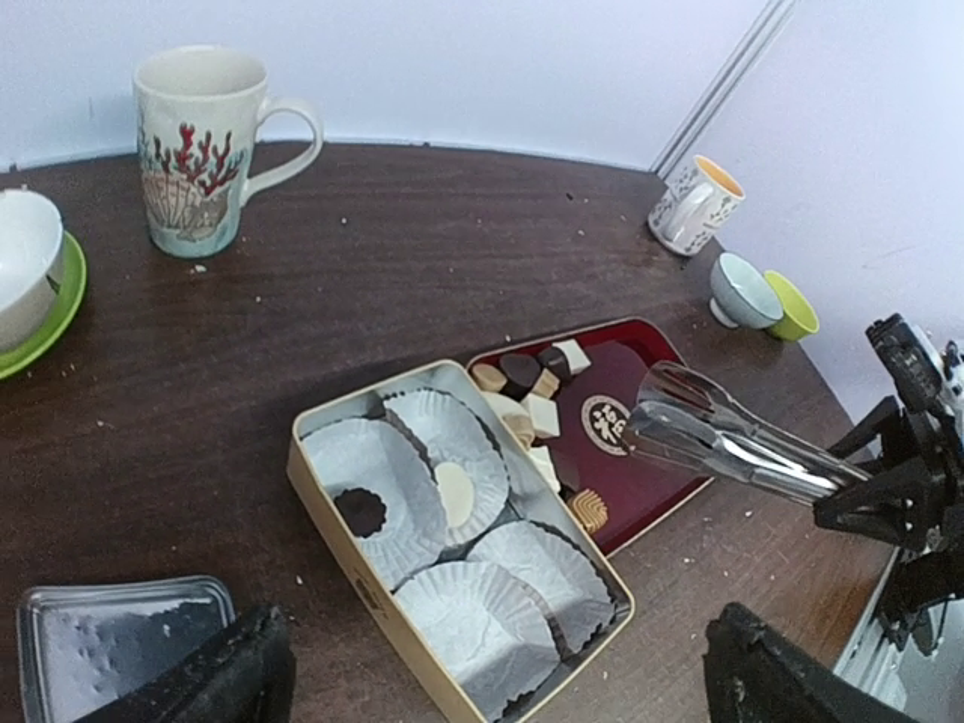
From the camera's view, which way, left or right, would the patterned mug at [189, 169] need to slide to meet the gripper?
Right.
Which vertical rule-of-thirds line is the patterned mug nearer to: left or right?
Left.
